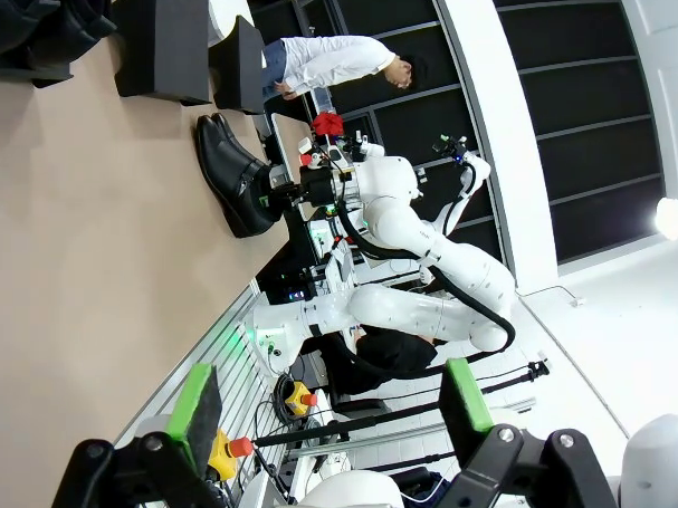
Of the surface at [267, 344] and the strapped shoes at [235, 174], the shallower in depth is the strapped shoes at [235, 174].
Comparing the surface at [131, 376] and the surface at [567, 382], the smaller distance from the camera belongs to the surface at [131, 376].
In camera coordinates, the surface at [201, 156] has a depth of 758 mm.
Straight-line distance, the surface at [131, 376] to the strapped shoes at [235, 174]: 479 mm.
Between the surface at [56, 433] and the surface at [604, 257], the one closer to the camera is the surface at [56, 433].
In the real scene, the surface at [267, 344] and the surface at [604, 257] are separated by 4232 mm, point to point.
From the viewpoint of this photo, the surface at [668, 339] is 2412 mm away.
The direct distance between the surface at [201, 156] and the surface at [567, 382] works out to 2952 mm.
